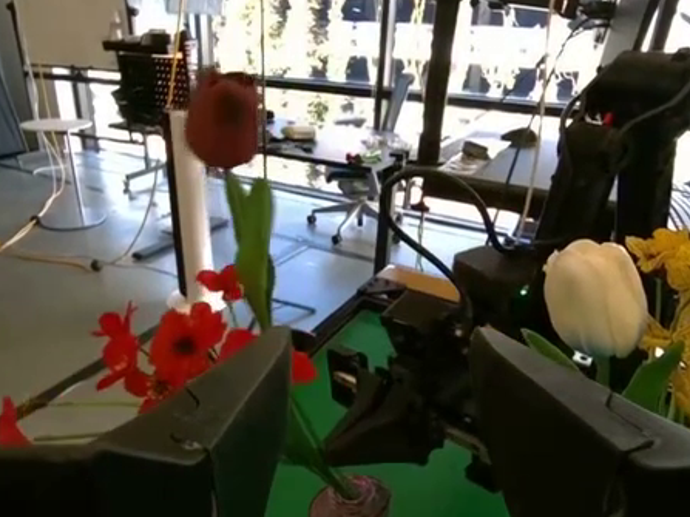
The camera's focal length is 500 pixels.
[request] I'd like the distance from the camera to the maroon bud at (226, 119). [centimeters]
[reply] around 23 centimeters
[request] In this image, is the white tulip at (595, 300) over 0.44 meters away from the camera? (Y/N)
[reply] N
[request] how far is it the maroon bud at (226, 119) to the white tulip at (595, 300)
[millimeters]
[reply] around 171 millimeters
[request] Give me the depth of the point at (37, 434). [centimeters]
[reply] around 157 centimeters
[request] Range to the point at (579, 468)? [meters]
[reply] around 0.07 meters
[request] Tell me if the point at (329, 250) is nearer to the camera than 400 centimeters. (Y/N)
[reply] Y
